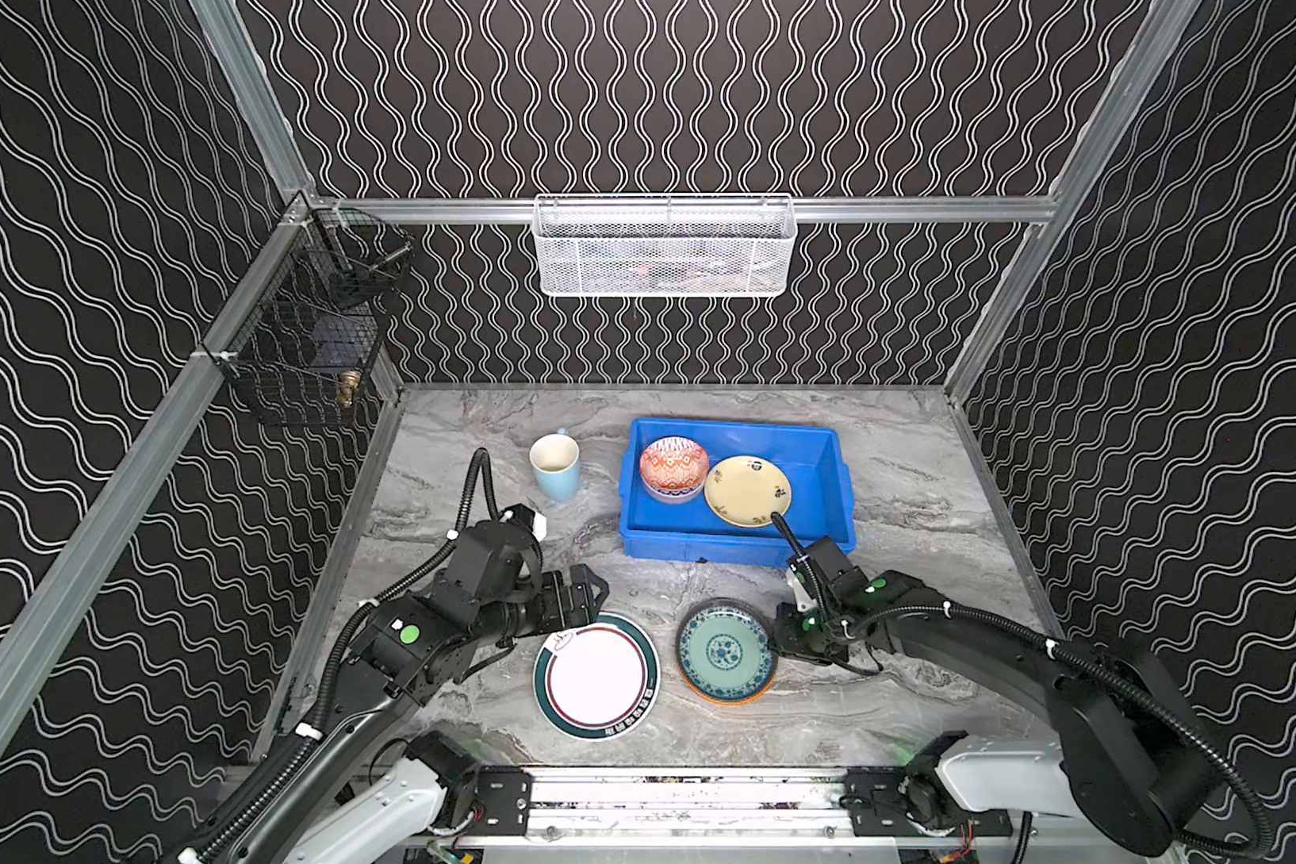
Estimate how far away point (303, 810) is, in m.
0.433
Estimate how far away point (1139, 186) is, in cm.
80.9
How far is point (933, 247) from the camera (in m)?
1.027
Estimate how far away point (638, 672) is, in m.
0.854
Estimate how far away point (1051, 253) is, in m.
0.989
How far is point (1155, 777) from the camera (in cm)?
42.4
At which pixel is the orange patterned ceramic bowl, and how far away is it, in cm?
(670, 465), 104.6 cm
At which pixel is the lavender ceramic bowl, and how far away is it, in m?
(664, 497), 0.978 m
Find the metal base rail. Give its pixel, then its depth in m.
(545, 806), 0.768 m
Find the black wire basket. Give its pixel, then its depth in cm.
(305, 356), 95.6 cm
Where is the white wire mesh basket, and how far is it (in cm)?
(680, 233), 60.4 cm
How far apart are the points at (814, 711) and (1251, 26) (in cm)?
95.8
